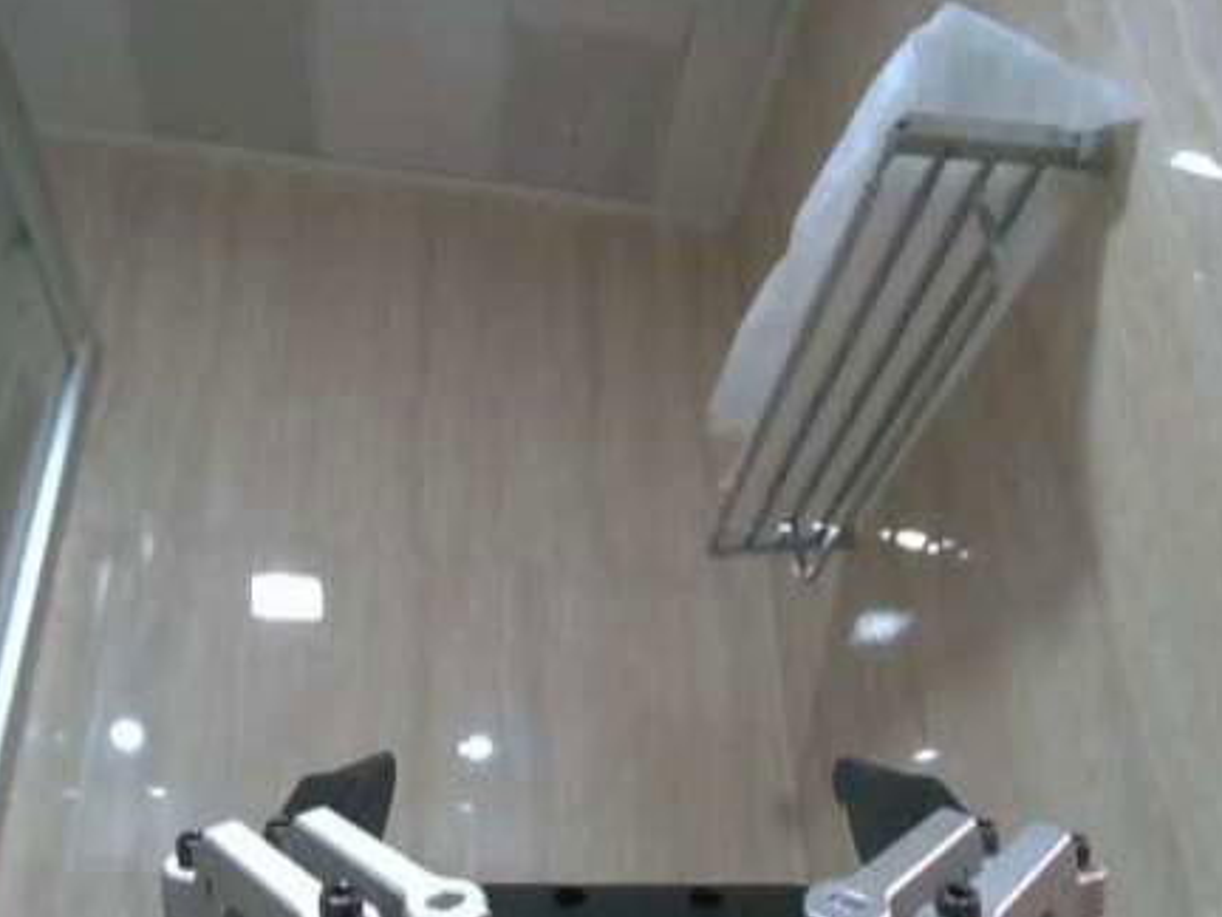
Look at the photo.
Input: Where along the depth axis is the wall towel rack seen at column 900, row 324, counting from the camera? Measure in mm.
Output: 930 millimeters
Input: length the wall towel rack seen at column 900, row 324 please
Measure in mm.
Output: 565 millimeters
